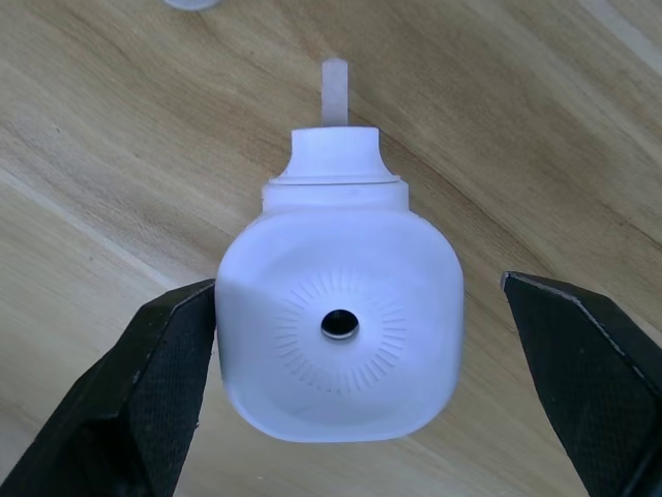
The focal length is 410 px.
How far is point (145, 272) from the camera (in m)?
0.12
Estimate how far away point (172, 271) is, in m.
0.12
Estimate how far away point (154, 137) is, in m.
0.11
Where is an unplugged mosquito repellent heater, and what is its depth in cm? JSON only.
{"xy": [340, 325], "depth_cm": 9.0}
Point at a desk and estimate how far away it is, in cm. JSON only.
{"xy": [539, 134], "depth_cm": 11.8}
